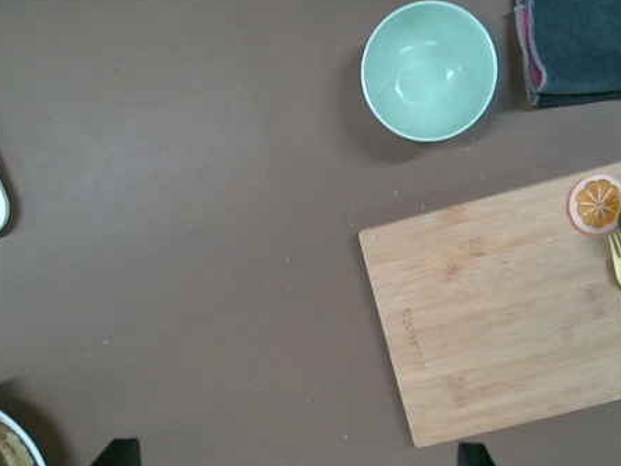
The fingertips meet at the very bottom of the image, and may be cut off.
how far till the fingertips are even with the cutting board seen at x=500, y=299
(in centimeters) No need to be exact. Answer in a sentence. The gripper's remaining advance to be level with the cutting board seen at x=500, y=299 is 37 cm.
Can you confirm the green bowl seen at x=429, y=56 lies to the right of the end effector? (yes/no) Yes
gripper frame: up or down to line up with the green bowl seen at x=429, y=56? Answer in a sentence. To aim directly at the green bowl seen at x=429, y=56, the end effector must shift, in its own frame, up.
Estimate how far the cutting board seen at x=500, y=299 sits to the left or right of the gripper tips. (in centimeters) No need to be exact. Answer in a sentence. The side offset from the fingertips to the cutting board seen at x=500, y=299 works out to 18 cm to the right.
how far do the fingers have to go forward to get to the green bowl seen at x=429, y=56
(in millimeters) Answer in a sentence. Measured along the approach axis, the fingertips are short of the green bowl seen at x=429, y=56 by 366 mm.
